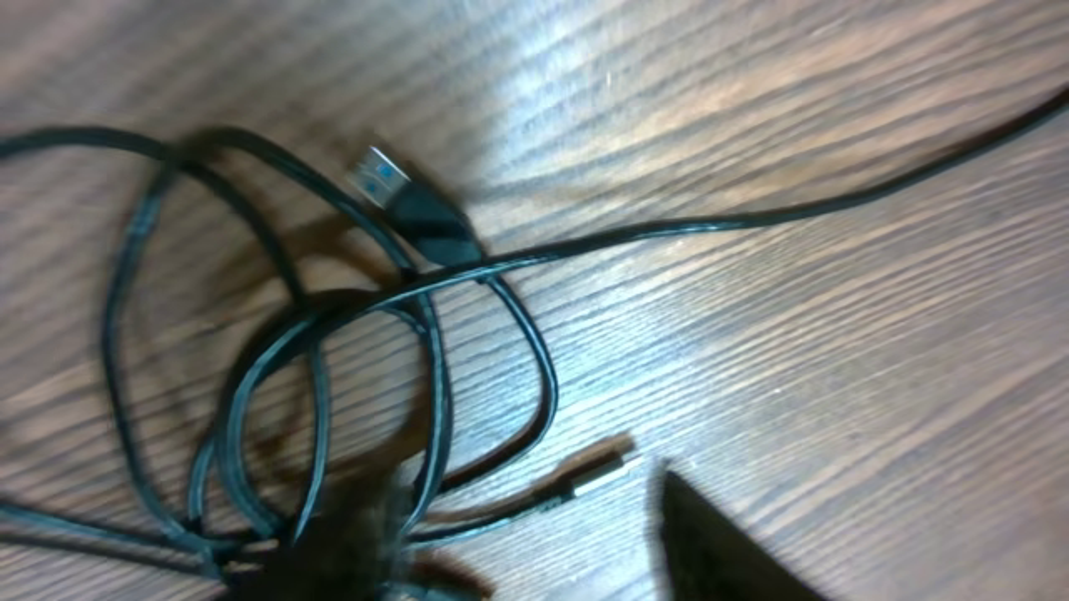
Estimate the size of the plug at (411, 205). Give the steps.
Physical size ~ 4.1 cm
Edges: (365, 159), (469, 263)
Size in pixels = sqrt((469 - 365)**2 + (263 - 159)**2) = 147 px
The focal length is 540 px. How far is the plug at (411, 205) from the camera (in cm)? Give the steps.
Depth = focal length * physical size / size in pixels = 540 * 4.1 / 147 = 15.1 cm
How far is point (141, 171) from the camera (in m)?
0.14
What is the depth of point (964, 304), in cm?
20.8
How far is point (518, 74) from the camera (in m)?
0.15
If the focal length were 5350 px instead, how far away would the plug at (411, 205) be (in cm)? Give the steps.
Depth = focal length * physical size / size in pixels = 5350 * 4.1 / 147 = 149.2 cm
